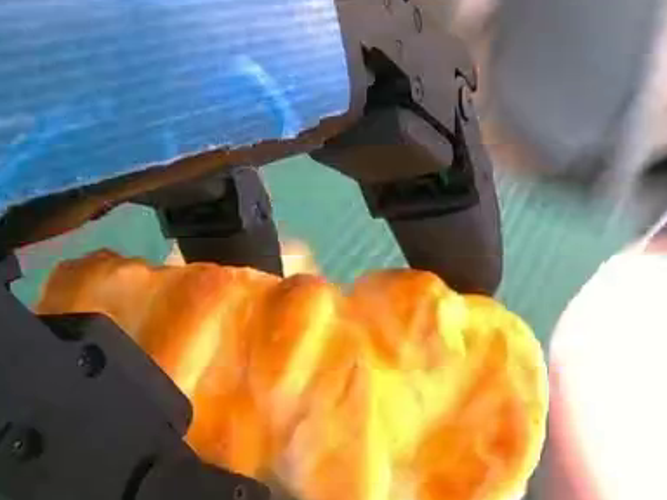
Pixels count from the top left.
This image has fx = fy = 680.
Work out how much farther the surface at (542,202) lies from the camera than the surface at (336,257) does. Report lengths in centimetres. That's about 9.3 cm.
How far does the camera sit from the surface at (581,143)? Report lengths in centimetres. Roughly 100.1 cm from the viewpoint.
From the camera's point of view, is the surface at (233,256) or the surface at (614,77) farther away? The surface at (614,77) is further.
distance camera the surface at (598,35)
Report lengths in centimetres. Maybe 93.9 cm.
what depth is the surface at (537,56) at
Report lengths in centimetres. Roughly 102.6 cm from the viewpoint.
Checking: how far is the surface at (598,35) from the surface at (233,256)? Report lengths in centimetres. They're about 92.6 cm apart.
